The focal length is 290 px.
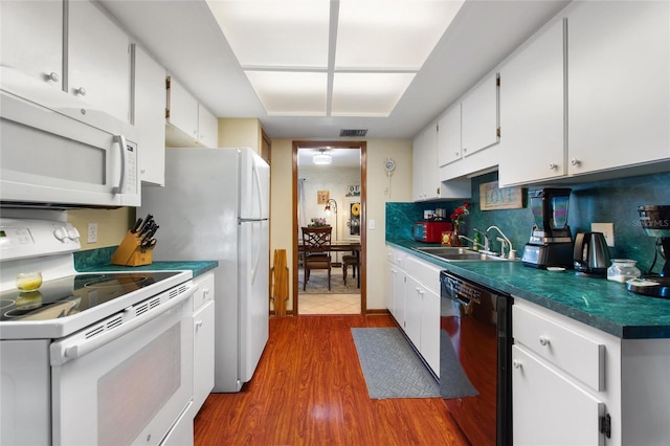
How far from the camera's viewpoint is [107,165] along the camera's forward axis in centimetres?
120

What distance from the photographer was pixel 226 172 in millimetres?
1965

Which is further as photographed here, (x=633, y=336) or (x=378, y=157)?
(x=378, y=157)

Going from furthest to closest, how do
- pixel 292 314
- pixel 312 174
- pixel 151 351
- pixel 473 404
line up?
pixel 312 174 > pixel 292 314 > pixel 473 404 > pixel 151 351

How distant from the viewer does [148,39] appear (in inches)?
62.4

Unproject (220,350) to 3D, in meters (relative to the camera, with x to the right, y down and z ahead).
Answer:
(-0.79, 0.88, 1.97)

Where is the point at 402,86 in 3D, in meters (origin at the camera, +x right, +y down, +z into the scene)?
(0.57, -1.15, 2.40)

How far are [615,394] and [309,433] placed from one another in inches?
56.1

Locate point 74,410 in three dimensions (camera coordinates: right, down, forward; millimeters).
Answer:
(-708, 511, 776)

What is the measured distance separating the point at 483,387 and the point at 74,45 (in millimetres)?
2320

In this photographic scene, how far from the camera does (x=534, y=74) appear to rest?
4.91ft

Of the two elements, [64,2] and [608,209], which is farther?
[608,209]

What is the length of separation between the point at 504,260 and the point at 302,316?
2369 millimetres

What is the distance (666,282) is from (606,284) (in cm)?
20

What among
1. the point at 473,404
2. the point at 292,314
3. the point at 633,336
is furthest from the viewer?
the point at 292,314

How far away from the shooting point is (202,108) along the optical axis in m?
2.46

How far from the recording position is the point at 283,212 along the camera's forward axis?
3518 mm

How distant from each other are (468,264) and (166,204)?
6.56 feet

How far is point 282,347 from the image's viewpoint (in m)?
2.69

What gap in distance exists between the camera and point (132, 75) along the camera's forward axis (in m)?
1.54

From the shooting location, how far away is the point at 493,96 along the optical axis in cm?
186

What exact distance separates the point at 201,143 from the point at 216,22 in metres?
1.18
